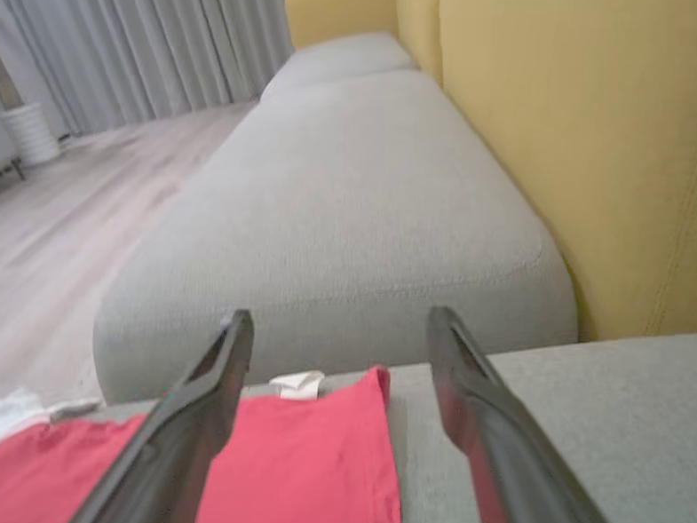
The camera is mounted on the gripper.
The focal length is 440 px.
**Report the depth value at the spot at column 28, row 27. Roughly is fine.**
304 centimeters

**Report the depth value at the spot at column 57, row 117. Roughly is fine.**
330 centimeters

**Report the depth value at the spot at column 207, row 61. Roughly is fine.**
316 centimeters

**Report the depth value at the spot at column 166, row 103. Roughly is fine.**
330 centimeters

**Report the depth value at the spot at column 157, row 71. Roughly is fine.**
320 centimeters

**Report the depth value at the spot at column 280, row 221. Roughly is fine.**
54 centimeters

